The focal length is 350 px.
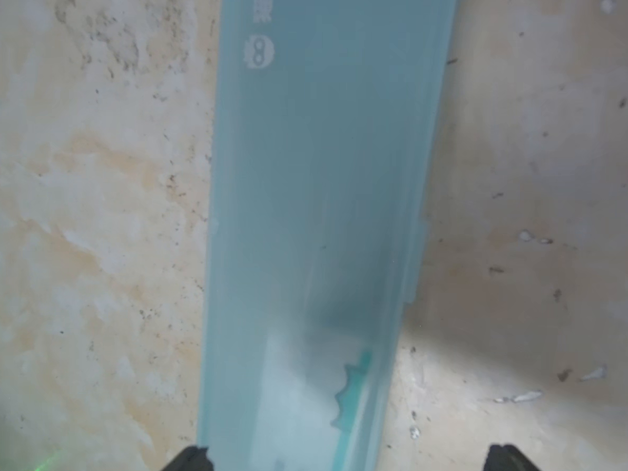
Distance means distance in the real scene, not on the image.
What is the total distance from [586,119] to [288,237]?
103 mm

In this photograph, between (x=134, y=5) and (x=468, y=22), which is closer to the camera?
(x=468, y=22)

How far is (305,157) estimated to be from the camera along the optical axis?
0.420 ft

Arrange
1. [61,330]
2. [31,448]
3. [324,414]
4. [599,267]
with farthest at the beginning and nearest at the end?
[31,448] → [61,330] → [324,414] → [599,267]

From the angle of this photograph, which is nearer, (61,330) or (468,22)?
(468,22)

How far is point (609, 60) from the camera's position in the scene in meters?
0.095

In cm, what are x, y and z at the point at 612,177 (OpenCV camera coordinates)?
(9.0, -1.6, 9.8)

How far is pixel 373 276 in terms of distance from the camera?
0.411 feet

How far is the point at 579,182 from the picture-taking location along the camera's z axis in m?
0.101

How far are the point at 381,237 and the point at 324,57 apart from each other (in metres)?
0.060

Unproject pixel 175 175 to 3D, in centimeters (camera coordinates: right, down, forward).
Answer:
(-5.7, -2.3, 15.5)

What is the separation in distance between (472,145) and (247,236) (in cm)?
8.7

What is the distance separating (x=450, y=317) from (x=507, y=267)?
0.081 ft

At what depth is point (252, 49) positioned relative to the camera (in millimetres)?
130

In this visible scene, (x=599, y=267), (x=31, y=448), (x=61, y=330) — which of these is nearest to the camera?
(x=599, y=267)

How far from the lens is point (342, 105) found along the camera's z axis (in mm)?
121

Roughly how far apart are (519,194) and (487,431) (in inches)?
3.09

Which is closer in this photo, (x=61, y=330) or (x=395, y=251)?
(x=395, y=251)

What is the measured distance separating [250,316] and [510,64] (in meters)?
0.124

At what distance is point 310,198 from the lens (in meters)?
0.129

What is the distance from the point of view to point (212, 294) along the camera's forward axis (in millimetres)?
153

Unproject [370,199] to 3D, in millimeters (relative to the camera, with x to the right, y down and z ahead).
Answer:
(20, -11, 123)

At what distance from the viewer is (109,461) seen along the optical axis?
0.640 feet
